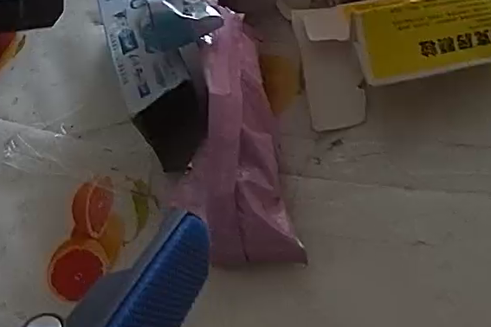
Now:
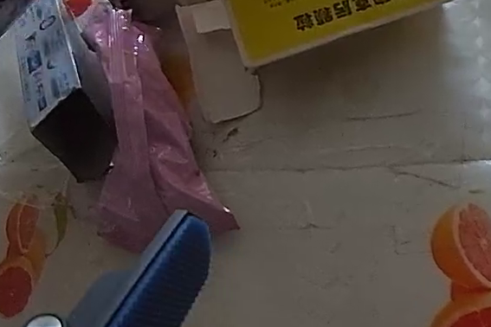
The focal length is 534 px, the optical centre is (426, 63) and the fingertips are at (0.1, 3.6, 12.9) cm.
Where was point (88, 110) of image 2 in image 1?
[190, 101]
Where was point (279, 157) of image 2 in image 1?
[384, 172]
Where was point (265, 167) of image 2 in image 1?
[370, 181]
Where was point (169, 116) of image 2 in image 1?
[261, 116]
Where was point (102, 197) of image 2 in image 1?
[184, 191]
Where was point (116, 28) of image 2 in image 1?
[226, 22]
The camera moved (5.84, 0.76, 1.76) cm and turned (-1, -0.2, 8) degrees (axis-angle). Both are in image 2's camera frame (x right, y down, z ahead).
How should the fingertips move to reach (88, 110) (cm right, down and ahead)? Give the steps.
Match in image 1: (190, 101)
Lens distortion: too large to triangulate
Depth by eye ≈ 22.5 cm
Right of the camera ≈ -16.7 cm
Down from the camera ≈ 2.3 cm
Offset = (right, down, depth) - fingertips = (-16.7, 2.3, 22.5) - (0.1, 3.6, 12.9) = (-16.8, -1.3, 9.6) cm
If I closed now, would that point be between the fingertips? no
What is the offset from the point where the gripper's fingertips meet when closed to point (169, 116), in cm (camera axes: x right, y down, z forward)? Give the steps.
Match in image 1: (261, 116)
Lens distortion: too large to triangulate
Depth by eye ≈ 23.1 cm
Right of the camera ≈ -12.2 cm
Down from the camera ≈ 2.5 cm
Offset = (right, down, depth) - fingertips = (-12.2, 2.5, 23.1) - (0.1, 3.6, 12.9) = (-12.3, -1.1, 10.2) cm
If I closed now, would that point be between the fingertips? no
